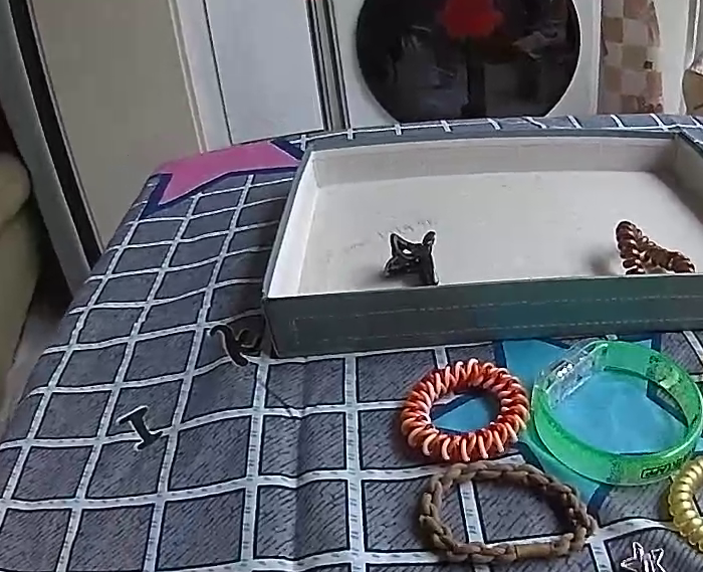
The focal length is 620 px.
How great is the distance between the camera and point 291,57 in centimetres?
132.8

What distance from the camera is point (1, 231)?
3.239 feet

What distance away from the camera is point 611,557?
0.188m

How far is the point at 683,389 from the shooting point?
24.3cm

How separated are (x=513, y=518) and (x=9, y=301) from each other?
1.058 meters

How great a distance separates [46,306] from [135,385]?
47.39 inches

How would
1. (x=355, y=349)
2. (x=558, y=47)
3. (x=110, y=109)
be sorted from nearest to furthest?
(x=355, y=349) → (x=110, y=109) → (x=558, y=47)

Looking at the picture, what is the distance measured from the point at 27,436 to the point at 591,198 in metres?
0.384

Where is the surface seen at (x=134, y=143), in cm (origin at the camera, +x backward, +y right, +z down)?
(-109.3, -40.4, -27.8)

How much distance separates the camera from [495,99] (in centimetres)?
135.6

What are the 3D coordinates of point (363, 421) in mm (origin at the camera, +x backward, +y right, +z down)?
(-261, 5, 58)

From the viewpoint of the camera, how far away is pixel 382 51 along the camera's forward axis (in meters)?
1.299

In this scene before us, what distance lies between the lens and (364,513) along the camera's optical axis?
21.9 centimetres

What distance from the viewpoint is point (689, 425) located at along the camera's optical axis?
22.9 centimetres

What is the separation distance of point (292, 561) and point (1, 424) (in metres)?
1.198

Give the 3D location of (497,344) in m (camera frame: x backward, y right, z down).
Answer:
(-0.292, 0.070, 0.027)

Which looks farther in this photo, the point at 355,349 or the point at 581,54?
the point at 581,54

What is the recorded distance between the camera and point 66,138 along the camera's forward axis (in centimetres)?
107.4

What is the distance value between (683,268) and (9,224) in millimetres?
1107

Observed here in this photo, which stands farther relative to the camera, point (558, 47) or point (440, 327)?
point (558, 47)

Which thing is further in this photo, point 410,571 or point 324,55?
point 324,55

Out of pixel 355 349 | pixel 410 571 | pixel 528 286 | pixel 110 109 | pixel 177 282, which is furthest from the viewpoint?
pixel 110 109

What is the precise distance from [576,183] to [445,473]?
0.291m
